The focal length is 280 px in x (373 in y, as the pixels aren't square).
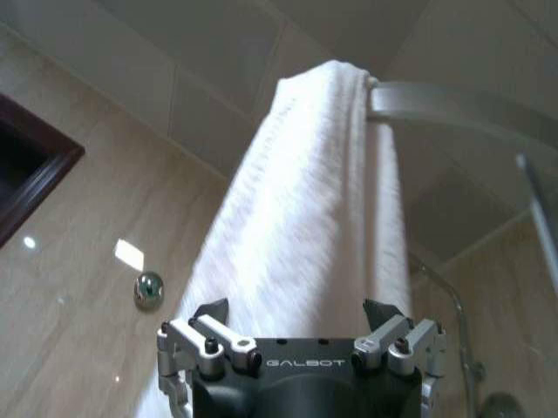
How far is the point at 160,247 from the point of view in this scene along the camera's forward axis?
111.9cm

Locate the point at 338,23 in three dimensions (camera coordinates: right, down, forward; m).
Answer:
(0.166, -0.434, 0.859)

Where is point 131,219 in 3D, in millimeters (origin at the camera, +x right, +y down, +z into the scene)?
(-604, 15, 1118)

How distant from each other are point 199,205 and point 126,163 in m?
0.33

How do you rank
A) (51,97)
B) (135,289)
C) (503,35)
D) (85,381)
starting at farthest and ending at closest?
(51,97)
(135,289)
(85,381)
(503,35)

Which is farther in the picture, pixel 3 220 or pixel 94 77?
pixel 94 77

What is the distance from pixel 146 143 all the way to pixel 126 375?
72.6 cm

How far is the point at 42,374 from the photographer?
0.84 metres

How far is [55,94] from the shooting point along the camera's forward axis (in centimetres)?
118.2

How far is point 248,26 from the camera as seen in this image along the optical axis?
0.93m

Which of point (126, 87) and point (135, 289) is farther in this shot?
point (126, 87)

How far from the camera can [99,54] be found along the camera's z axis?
114.9cm

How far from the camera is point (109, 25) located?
1.07 m

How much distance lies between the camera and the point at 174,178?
1.25m

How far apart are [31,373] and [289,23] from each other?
110.5 cm

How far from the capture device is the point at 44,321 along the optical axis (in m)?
0.88

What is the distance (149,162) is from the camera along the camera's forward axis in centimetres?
123.3

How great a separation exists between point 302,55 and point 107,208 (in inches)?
33.52

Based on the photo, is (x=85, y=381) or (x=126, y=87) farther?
(x=126, y=87)

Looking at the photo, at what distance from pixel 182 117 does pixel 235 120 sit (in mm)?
247

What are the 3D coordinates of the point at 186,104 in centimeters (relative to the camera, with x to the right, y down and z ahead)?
(-39.9, -33.9, 115.7)

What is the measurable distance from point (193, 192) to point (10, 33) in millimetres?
905

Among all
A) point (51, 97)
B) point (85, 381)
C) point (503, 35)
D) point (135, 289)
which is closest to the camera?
point (503, 35)
